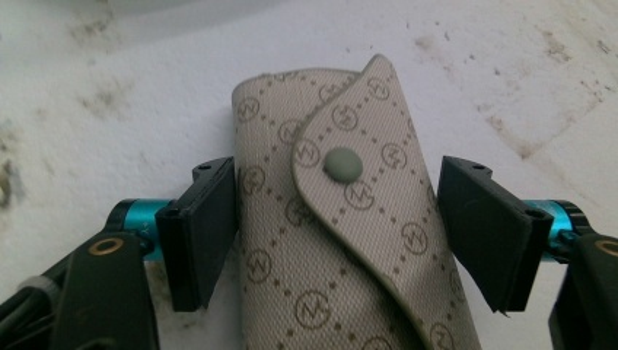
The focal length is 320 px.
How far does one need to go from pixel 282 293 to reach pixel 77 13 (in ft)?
0.484

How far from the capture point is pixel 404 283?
0.076 meters

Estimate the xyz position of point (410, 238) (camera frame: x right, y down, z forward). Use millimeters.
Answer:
(26, 16, 82)

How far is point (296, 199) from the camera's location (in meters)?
0.085

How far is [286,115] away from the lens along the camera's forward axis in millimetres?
96

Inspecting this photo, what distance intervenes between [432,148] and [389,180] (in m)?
0.055

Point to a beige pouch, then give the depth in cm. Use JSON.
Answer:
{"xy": [350, 241], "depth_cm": 7.7}

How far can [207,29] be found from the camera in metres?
0.141

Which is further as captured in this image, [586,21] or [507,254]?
[586,21]

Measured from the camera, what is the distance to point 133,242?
2.47 inches

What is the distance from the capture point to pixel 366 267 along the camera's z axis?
0.078 metres

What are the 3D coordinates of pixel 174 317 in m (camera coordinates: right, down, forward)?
(-0.041, 0.043, 0.096)

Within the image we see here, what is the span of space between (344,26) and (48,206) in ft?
0.461

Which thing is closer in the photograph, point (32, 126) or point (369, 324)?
point (369, 324)

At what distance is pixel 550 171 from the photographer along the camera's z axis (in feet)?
0.444

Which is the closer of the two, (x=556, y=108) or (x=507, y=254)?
(x=507, y=254)

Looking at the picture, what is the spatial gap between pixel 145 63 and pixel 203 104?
31 mm

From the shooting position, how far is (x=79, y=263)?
0.056 meters
